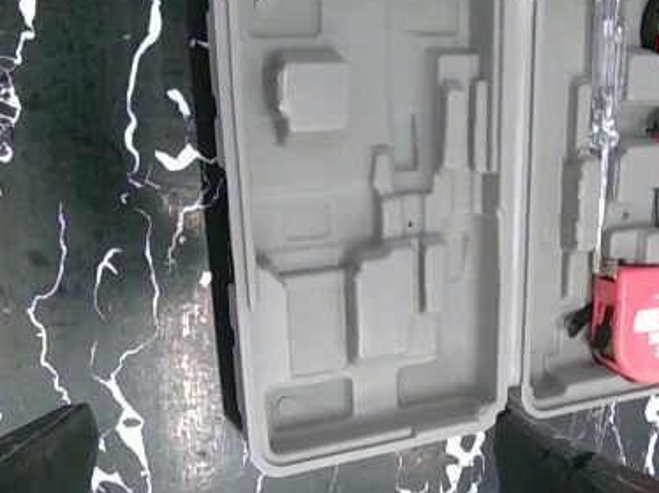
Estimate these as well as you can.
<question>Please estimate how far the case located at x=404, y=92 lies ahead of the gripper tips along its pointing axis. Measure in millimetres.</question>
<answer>172 millimetres</answer>
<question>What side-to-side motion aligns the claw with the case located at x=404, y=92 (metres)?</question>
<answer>Right 0.044 metres</answer>
